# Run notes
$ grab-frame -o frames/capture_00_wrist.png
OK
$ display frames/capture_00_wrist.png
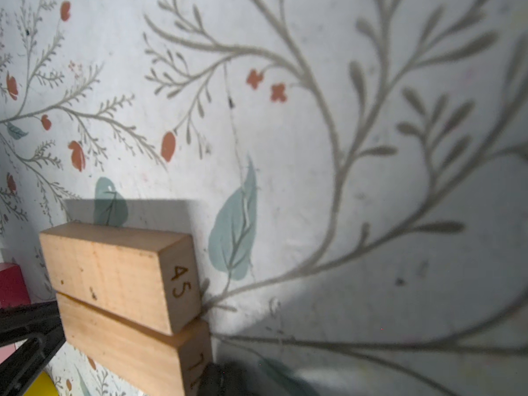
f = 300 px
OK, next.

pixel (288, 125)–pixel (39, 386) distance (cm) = 23
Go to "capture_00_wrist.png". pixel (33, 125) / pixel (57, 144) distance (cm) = 2
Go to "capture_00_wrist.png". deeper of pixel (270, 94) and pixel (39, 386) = pixel (39, 386)
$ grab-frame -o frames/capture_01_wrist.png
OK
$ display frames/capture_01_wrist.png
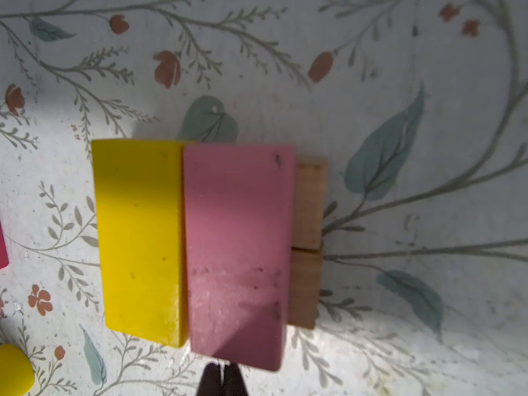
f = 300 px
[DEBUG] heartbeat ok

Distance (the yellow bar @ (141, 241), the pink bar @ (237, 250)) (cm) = 3
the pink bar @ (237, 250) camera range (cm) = 8
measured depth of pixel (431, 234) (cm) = 10
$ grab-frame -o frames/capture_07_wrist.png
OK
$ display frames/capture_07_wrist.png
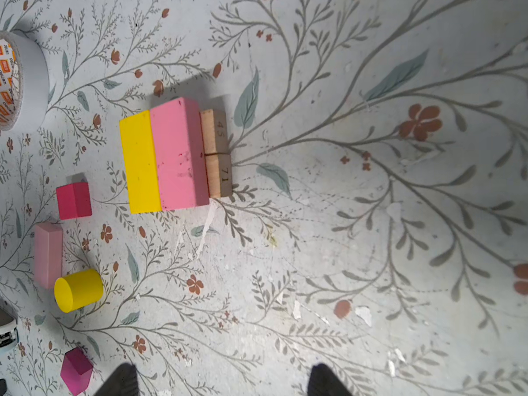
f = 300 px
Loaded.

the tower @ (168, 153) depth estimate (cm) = 17
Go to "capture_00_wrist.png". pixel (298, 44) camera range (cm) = 6
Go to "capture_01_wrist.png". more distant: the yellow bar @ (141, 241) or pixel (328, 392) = pixel (328, 392)
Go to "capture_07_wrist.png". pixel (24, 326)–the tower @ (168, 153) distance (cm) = 35
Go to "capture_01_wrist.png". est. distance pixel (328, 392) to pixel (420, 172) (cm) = 8
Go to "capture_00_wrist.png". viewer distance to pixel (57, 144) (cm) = 12
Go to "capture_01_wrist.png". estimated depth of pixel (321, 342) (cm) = 11
